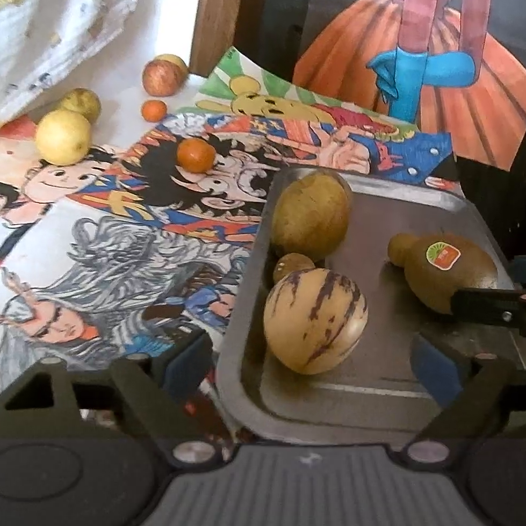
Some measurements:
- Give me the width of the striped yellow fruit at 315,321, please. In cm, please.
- 4.8 cm.
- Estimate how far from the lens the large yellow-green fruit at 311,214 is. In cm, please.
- 26.1 cm.
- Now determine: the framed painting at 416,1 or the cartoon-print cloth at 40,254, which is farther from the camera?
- The framed painting.
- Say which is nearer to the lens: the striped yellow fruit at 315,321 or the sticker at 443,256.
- The striped yellow fruit.
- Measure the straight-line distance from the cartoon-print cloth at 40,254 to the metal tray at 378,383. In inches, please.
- 8.7 in.
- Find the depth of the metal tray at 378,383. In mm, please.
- 203 mm.
